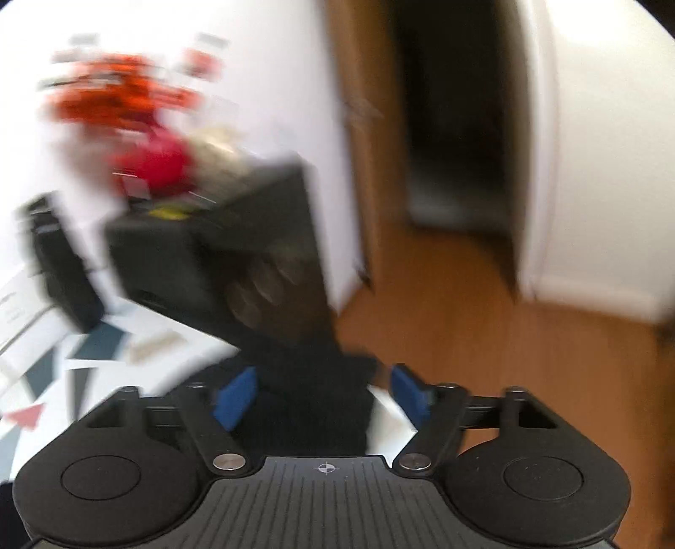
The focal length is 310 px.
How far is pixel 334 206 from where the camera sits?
121.8 cm

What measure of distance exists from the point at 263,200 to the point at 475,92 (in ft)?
6.51

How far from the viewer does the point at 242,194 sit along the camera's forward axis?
0.39m

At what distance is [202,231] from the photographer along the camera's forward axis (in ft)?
1.15

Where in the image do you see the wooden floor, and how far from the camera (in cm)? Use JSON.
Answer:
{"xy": [485, 338], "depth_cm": 119.7}

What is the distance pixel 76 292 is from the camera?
0.39 m

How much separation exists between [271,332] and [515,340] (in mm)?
1118

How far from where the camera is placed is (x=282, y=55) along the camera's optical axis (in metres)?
0.81

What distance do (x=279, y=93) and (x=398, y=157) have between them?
872 mm

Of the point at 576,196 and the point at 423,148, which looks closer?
the point at 576,196

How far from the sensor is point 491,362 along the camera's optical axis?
1.09 metres

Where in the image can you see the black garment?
(312, 393)

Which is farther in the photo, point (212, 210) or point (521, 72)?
point (521, 72)

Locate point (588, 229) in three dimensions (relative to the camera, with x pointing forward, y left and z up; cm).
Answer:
(106.3, -124.8, 29.2)

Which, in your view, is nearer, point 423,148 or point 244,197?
point 244,197

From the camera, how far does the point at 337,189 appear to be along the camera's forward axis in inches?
47.64

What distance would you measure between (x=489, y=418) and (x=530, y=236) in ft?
5.01

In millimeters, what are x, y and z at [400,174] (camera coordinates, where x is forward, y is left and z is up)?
(1567, -415, 630)

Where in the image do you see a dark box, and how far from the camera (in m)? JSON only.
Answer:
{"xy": [211, 258], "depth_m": 0.372}

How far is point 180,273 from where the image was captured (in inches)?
15.49
